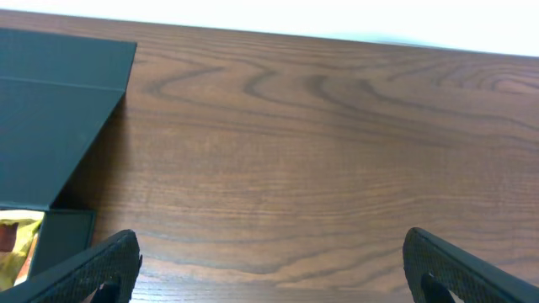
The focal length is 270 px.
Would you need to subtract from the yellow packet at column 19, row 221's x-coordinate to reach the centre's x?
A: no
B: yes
A
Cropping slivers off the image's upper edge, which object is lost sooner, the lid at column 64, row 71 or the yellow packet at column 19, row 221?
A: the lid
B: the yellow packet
A
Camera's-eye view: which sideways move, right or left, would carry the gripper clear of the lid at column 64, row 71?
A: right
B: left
A
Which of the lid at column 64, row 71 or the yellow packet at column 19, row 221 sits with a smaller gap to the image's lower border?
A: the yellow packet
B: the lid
A
